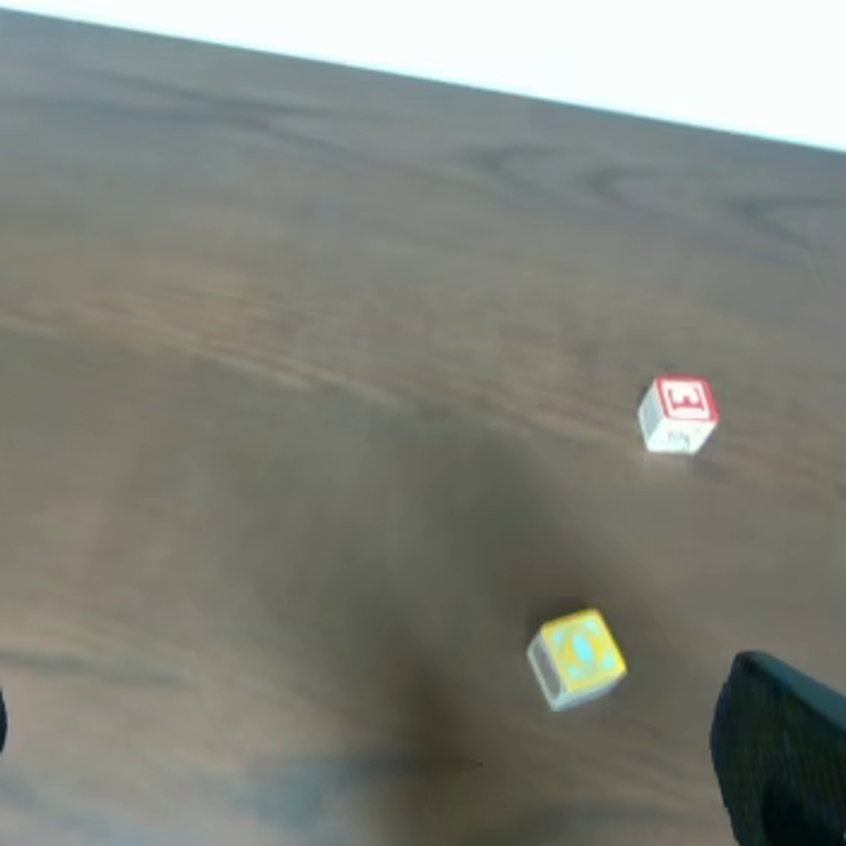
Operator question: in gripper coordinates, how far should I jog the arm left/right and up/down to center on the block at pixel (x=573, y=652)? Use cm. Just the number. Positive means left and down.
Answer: (-9.9, 17.4)
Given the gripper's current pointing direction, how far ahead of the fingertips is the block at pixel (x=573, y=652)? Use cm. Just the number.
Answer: 19.3
